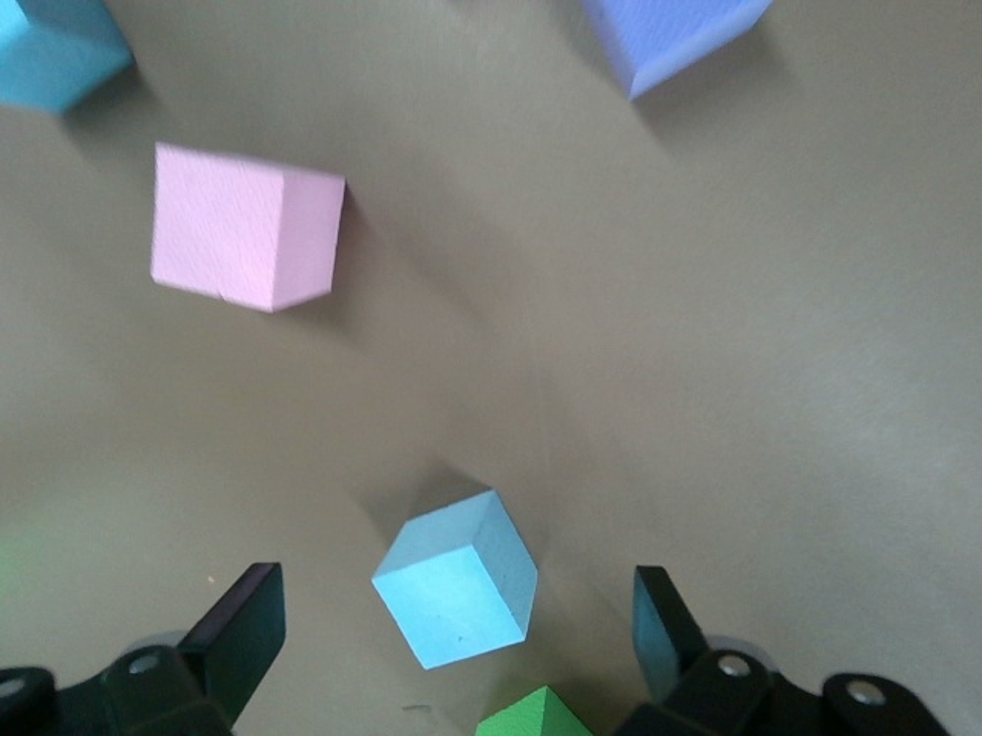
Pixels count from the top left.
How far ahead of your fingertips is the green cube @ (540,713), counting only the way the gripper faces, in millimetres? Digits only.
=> 177
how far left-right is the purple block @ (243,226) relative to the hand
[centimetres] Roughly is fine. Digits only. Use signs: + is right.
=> -10
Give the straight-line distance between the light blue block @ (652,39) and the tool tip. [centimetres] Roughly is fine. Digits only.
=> 20
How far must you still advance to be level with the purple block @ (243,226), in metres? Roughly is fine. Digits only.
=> 0.11
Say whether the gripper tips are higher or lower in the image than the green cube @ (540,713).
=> Higher
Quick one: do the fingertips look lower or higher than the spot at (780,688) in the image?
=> Higher
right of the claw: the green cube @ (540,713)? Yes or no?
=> Yes
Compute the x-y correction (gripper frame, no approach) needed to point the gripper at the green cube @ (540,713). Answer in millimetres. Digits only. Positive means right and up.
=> 37, -158
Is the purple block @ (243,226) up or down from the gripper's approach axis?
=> up
